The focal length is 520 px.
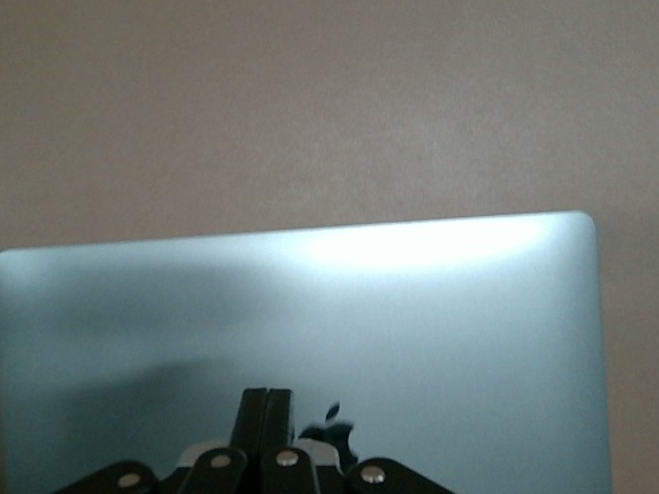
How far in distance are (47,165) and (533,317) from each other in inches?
10.17

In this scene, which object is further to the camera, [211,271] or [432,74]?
[432,74]

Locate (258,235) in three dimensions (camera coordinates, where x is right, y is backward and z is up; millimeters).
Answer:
(-35, -255, 6)

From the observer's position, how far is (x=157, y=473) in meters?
0.252

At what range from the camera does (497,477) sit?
0.920ft

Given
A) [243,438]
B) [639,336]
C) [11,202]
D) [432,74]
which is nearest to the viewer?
[243,438]

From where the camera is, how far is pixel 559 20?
28.2cm

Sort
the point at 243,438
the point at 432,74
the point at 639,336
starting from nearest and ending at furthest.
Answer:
the point at 243,438 < the point at 432,74 < the point at 639,336

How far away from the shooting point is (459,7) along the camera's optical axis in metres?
0.273

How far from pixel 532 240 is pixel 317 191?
116mm

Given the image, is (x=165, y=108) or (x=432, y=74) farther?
(x=432, y=74)

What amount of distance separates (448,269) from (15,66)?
0.780 ft

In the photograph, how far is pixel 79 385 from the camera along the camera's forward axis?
0.244m

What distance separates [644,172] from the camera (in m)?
0.292

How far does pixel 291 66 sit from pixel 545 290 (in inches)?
6.95

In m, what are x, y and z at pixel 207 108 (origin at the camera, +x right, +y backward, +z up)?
(-0.061, -0.255, 0.070)

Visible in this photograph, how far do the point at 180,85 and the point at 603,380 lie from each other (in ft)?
0.887

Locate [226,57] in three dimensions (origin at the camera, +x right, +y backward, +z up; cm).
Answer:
(-5.2, -25.5, 9.6)

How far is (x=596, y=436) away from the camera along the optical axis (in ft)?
0.948

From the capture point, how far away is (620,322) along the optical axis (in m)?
0.293

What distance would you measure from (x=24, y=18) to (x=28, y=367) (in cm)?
16.9

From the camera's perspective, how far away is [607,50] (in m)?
0.287

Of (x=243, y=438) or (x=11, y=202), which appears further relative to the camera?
(x=11, y=202)
